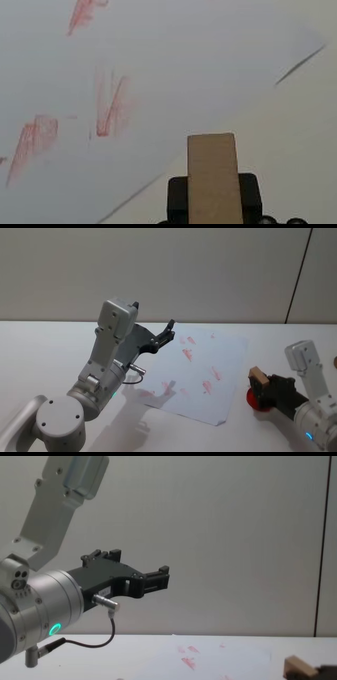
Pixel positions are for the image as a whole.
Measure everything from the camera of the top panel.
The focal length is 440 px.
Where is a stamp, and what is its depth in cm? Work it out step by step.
Pixel: (213, 191)
Opposite edges: (187, 207), (242, 205)
Span in pixels = sqrt((242 - 187)^2 + (207 - 205)^2) = 55 px
Physical span ≈ 1.8 cm
Distance from the camera = focal length * physical span / span in pixels = 440 * 1.8 / 55 = 14.4 cm
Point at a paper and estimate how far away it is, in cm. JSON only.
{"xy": [224, 48], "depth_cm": 30.5}
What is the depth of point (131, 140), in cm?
24.2
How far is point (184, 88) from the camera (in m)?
0.275
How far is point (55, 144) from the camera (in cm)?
23.5
